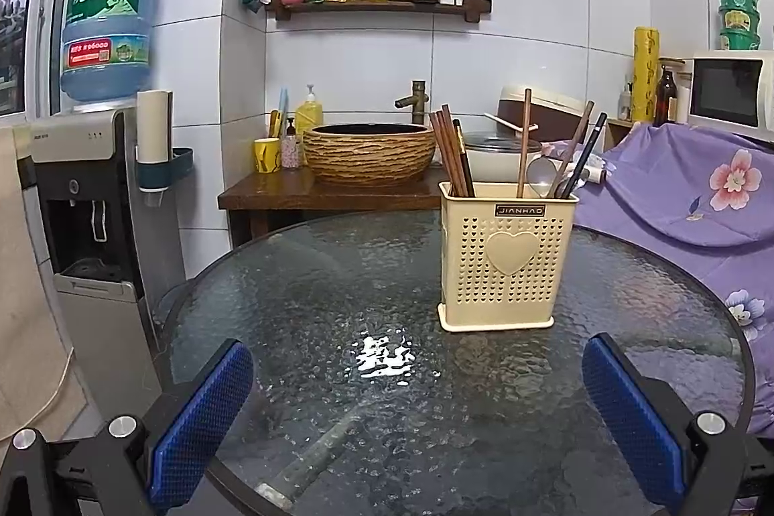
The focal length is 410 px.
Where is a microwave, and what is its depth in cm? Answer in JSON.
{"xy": [748, 92], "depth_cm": 79.6}
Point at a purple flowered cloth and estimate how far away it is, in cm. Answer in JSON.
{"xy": [754, 232], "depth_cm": 65.5}
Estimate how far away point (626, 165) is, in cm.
107.5
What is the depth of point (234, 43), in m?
1.010
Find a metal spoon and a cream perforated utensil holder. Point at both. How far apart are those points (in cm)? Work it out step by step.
Metal spoon: at (541, 171), depth ~ 45.3 cm
Cream perforated utensil holder: at (502, 255), depth ~ 41.8 cm
Gap across the image ~ 10.6 cm
Depth gap = 45.3 - 41.8 = 3.5 cm
Distance = sqrt(gap across the image**2 + depth gap**2) = sqrt(10.6**2 + 3.5**2) = 11.2 cm
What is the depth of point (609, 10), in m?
1.317
